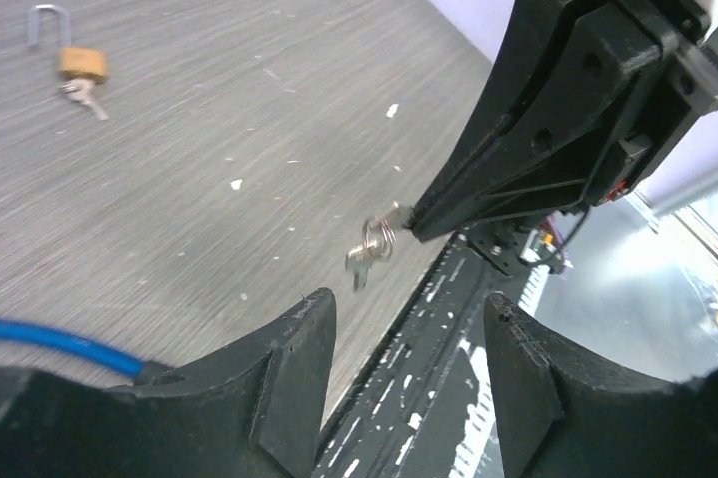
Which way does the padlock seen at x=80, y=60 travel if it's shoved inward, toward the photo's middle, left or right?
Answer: right
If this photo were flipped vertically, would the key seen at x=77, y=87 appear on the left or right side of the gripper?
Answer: left
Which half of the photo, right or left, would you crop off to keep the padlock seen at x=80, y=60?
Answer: right
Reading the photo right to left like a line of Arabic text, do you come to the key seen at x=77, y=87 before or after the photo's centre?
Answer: after
